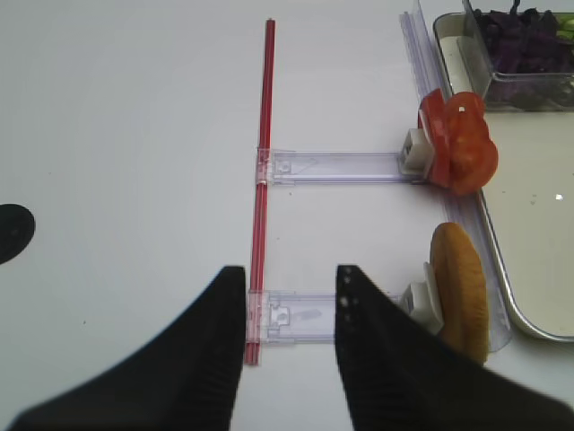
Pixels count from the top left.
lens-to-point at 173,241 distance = 37.1 cm
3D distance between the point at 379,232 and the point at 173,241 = 17.5 cm
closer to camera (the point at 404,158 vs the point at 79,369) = the point at 79,369
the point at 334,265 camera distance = 35.7 cm
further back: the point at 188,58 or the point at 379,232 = the point at 188,58
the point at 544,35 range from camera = 43.6 cm
